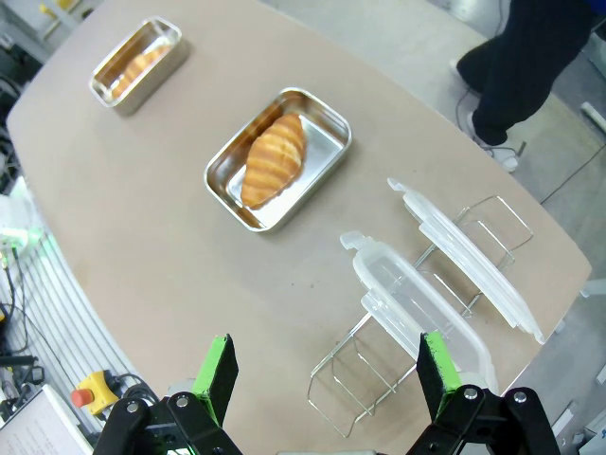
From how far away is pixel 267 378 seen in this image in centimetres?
43.4

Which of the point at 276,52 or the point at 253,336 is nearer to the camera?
the point at 253,336

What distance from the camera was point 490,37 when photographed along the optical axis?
1401 mm

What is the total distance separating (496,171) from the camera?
42.7 cm

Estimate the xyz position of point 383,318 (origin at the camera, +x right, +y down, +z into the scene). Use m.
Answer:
(0.063, 0.066, 0.260)

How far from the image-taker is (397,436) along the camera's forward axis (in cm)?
39.0

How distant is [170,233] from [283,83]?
290 mm

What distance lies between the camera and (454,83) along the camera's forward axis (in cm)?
139.1

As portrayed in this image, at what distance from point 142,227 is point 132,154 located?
138mm

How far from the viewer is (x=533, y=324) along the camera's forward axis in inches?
10.06

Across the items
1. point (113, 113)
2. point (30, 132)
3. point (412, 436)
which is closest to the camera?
point (412, 436)

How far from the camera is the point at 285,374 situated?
1.414 ft

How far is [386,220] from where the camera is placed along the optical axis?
17.45 inches

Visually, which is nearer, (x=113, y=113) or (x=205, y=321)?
(x=205, y=321)

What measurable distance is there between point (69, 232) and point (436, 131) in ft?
2.120

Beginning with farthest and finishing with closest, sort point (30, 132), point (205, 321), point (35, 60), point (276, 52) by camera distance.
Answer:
point (35, 60)
point (30, 132)
point (276, 52)
point (205, 321)

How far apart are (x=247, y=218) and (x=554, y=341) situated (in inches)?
52.56

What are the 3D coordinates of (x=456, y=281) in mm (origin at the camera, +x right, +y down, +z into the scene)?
(201, 60, 413)

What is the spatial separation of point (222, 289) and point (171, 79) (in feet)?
1.271

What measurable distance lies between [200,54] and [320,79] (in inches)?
9.30

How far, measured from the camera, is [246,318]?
17.83 inches

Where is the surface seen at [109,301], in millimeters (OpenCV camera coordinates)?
(-317, 110, 497)

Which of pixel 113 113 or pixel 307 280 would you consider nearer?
pixel 307 280
